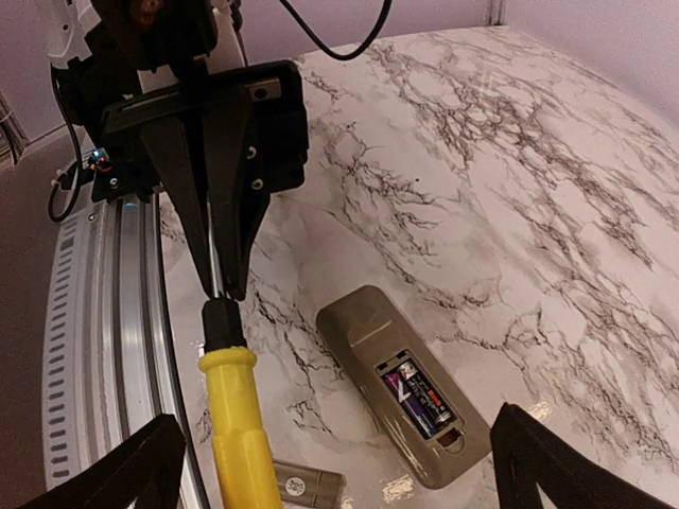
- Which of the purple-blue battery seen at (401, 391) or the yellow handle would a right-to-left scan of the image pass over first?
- the purple-blue battery
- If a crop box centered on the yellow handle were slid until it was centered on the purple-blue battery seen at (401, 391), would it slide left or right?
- right
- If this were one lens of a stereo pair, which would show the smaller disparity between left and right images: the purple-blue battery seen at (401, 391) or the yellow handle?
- the purple-blue battery
